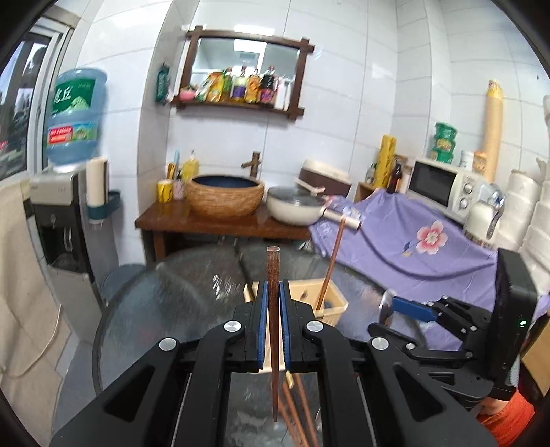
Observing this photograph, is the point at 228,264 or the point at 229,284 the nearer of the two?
the point at 229,284

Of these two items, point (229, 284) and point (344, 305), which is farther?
point (229, 284)

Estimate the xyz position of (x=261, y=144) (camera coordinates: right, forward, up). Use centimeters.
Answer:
(-8.2, 118.9, 51.9)

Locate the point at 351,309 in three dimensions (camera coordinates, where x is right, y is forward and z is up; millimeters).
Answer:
(202, 503, -205)

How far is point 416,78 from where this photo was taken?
89.5cm

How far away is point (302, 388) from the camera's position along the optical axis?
0.285 meters

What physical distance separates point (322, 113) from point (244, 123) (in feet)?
1.627

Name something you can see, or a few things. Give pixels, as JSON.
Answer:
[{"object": "beige utensil basket", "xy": [334, 304]}, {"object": "brown wooden chopstick", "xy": [274, 330]}]

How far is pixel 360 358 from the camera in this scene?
64mm

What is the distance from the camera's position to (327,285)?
0.335m

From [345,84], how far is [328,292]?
136.8cm

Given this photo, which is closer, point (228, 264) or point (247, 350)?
point (247, 350)

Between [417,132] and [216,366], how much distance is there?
4.906 feet

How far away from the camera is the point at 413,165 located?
1004mm

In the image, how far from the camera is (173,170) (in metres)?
1.084

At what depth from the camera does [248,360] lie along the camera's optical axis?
6.7 cm

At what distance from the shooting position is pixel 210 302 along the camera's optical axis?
18.07 inches

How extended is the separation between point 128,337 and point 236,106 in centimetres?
116.7
